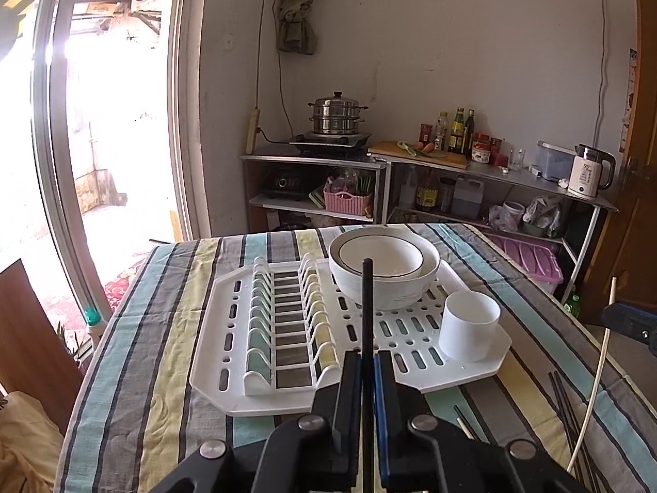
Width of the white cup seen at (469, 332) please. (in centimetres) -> Roughly 6.5 centimetres.
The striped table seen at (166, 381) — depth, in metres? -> 0.305 metres or so.
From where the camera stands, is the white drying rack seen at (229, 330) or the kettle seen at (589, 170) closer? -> The white drying rack, by the look of it.
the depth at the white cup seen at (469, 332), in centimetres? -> I'd say 34.0 centimetres.
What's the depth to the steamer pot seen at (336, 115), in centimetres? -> About 139.3 centimetres.
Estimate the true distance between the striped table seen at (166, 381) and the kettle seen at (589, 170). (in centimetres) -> Looks like 155.4 centimetres.
